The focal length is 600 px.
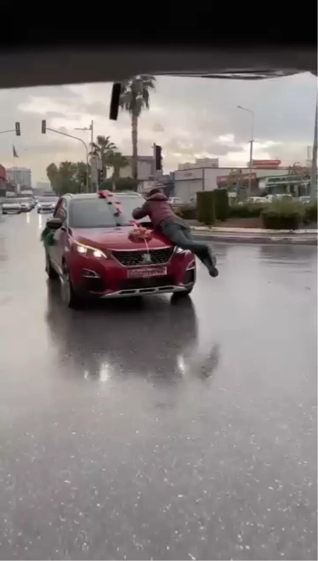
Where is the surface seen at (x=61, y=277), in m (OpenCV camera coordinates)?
(-1.39, -0.04, 8.55)

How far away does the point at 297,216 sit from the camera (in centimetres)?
2269

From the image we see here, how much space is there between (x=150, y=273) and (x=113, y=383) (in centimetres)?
288

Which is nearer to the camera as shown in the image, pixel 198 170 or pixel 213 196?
pixel 198 170

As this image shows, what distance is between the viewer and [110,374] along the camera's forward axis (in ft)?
16.9

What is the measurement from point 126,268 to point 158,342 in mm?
1557

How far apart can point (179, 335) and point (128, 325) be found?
0.76m

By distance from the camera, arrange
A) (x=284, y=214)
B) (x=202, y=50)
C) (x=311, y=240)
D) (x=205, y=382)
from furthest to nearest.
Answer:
(x=284, y=214) > (x=311, y=240) > (x=205, y=382) > (x=202, y=50)

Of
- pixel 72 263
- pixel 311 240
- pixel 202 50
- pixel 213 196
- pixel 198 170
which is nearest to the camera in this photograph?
pixel 202 50

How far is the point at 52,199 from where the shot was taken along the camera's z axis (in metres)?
25.3

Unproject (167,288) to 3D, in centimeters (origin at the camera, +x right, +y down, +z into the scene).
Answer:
(12, 11, 788)

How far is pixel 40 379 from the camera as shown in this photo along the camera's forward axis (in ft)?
16.3

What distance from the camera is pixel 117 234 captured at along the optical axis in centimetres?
806

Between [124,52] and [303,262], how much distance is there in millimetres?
11777

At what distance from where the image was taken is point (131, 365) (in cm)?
545

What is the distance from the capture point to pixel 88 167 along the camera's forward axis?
17.5 metres

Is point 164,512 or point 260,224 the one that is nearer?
point 164,512

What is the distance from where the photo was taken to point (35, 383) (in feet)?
16.0

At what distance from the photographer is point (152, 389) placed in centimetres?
475

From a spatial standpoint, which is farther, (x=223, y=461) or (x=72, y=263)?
(x=72, y=263)

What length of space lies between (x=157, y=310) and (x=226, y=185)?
2314cm

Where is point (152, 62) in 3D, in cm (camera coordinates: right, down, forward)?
(-2, -78, 213)

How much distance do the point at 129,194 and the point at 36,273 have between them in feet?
10.2
